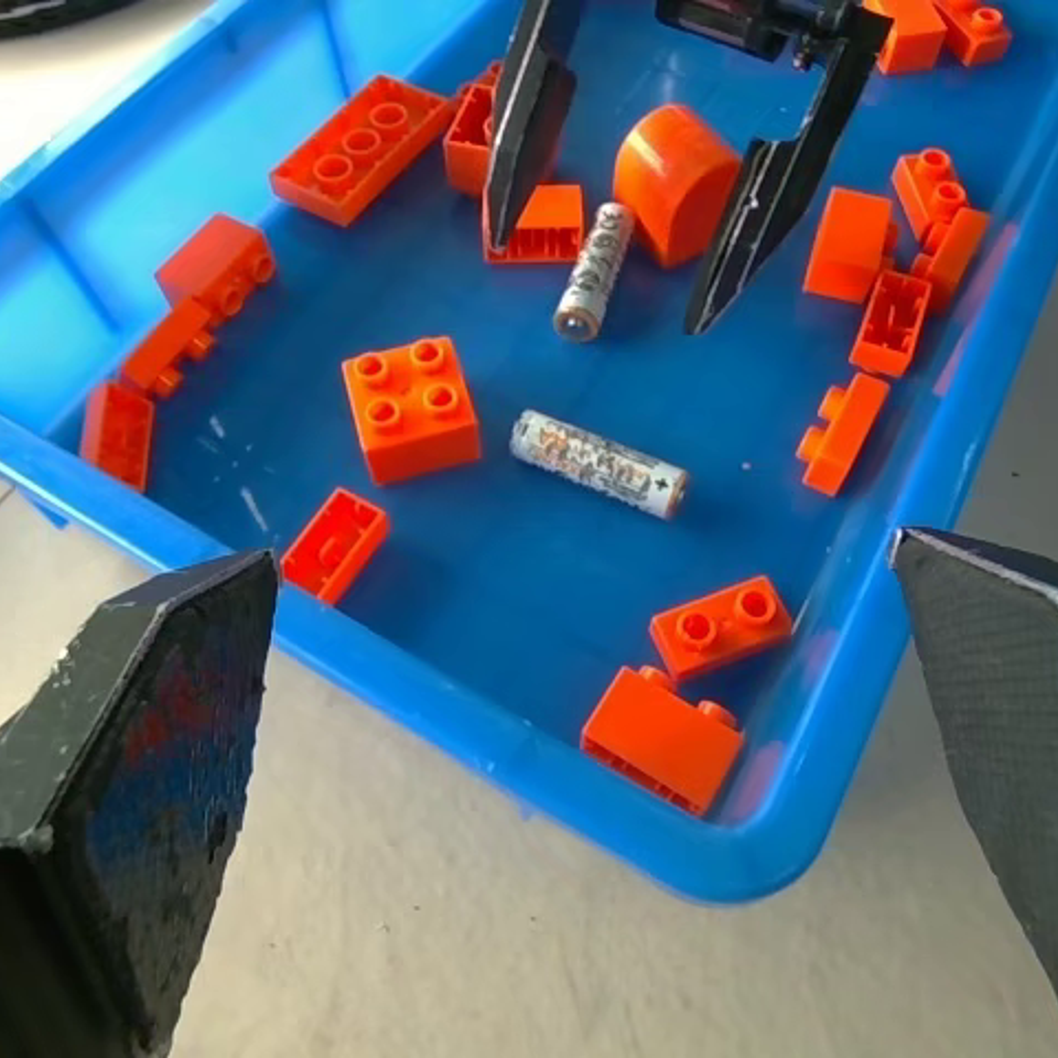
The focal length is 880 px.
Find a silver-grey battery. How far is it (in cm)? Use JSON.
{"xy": [620, 472], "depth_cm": 21.6}
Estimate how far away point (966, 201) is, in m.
0.257
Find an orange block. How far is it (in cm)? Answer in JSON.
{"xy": [413, 413], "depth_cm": 22.1}
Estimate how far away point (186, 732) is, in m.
0.074
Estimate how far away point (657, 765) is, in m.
0.179
